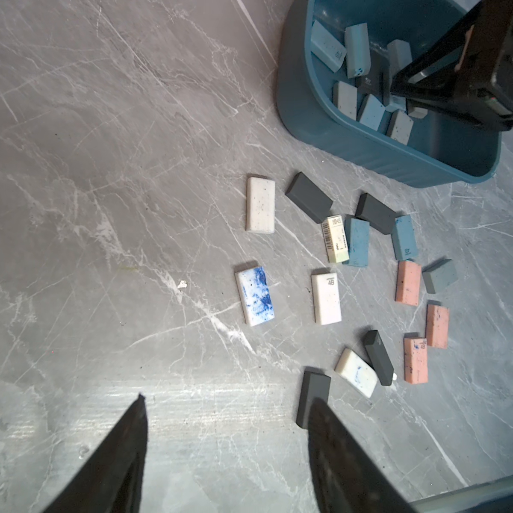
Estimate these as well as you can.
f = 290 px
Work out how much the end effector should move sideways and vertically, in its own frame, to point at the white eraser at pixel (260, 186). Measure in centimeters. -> 2.6 centimeters to the right, 2.2 centimeters up
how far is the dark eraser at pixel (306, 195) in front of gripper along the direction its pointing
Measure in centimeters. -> 20.2 centimeters
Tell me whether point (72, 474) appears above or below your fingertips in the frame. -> below
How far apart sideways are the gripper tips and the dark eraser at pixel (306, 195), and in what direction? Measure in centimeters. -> 7.1 centimeters to the right
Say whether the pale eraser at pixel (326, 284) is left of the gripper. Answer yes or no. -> no
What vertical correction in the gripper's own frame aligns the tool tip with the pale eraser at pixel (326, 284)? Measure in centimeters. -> 6.0 centimeters down
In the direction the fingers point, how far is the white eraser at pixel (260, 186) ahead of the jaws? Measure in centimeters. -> 18.8 centimeters
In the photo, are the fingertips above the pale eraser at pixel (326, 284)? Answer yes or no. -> no
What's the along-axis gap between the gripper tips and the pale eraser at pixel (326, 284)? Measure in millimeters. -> 167 millimeters
